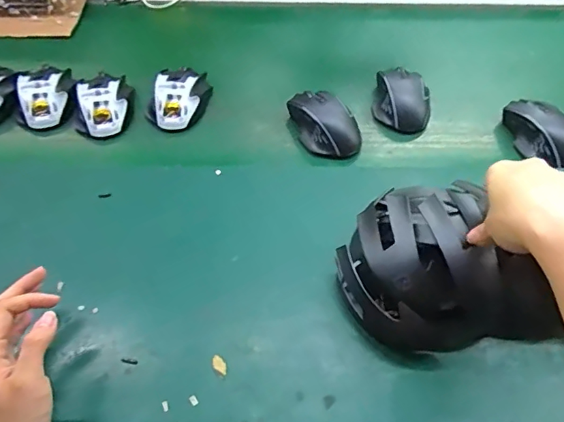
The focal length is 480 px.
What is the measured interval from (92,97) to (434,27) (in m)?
0.543

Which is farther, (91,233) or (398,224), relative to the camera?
(91,233)

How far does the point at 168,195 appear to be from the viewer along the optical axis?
0.559m

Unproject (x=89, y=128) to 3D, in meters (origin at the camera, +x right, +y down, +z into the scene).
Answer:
(-0.246, -0.106, 0.619)

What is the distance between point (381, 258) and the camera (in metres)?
0.435

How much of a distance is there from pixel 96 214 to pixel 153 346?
177 mm

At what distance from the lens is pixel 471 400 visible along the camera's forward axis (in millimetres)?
403

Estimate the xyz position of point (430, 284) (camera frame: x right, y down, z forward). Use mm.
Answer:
(128, 64, 419)

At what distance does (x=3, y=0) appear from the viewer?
80.0cm

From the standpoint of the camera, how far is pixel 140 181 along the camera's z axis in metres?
0.567

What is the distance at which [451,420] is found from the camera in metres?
0.392

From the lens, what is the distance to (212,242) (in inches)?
20.46

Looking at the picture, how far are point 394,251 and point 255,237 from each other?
16.0cm

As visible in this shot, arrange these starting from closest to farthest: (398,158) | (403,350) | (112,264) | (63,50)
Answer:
1. (403,350)
2. (112,264)
3. (398,158)
4. (63,50)

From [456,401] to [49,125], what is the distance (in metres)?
0.574

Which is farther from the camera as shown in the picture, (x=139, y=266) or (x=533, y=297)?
(x=139, y=266)

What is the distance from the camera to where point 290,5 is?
0.851m

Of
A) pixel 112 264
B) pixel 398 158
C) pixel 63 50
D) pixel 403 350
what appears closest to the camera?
pixel 403 350

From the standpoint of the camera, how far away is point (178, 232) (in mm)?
530

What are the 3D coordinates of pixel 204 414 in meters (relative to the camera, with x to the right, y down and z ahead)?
(-0.064, 0.168, 0.399)

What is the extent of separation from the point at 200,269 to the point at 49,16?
58.5cm

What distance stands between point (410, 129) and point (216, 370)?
0.393 meters

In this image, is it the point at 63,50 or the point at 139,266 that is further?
the point at 63,50
